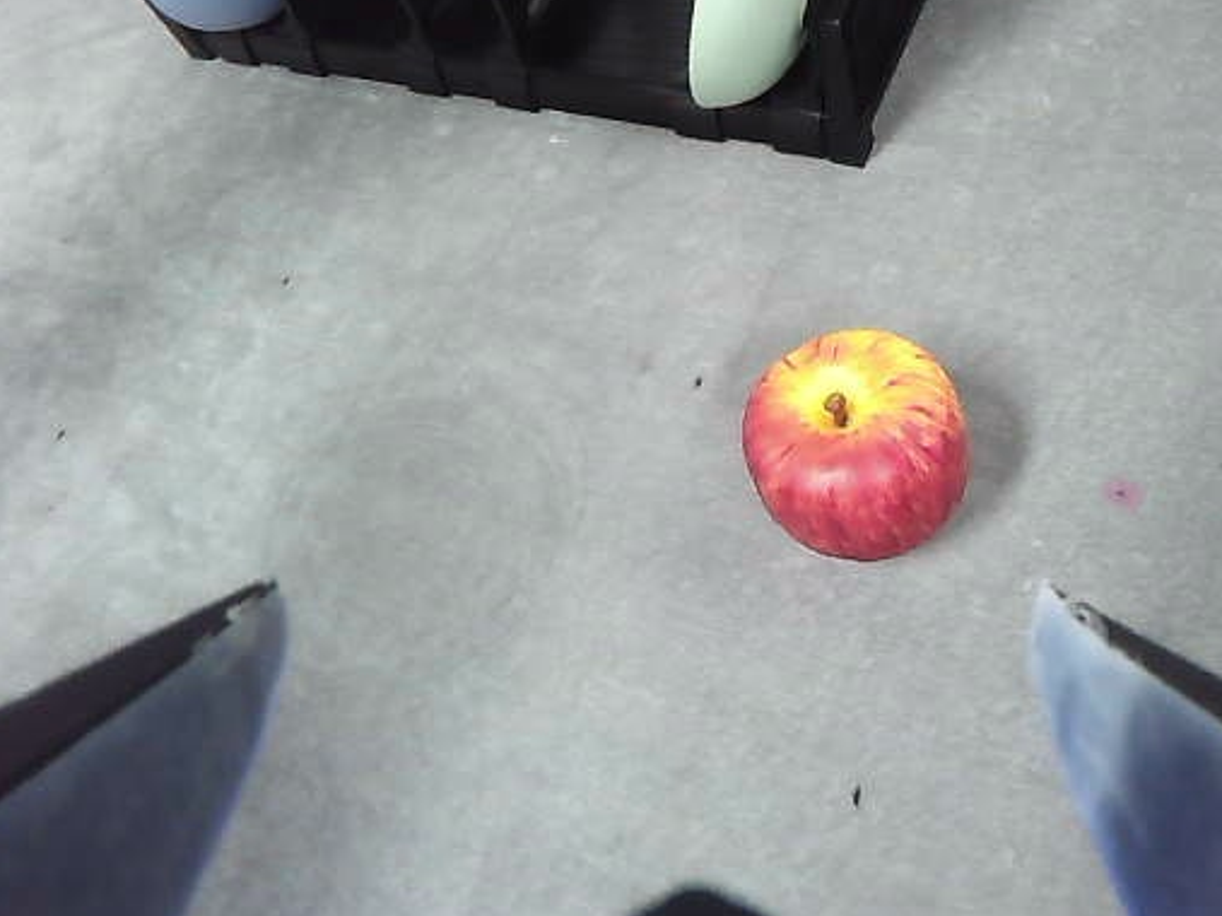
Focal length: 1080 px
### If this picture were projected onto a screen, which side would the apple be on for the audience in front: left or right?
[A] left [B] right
[B] right

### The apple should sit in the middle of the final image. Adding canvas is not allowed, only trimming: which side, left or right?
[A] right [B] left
[B] left

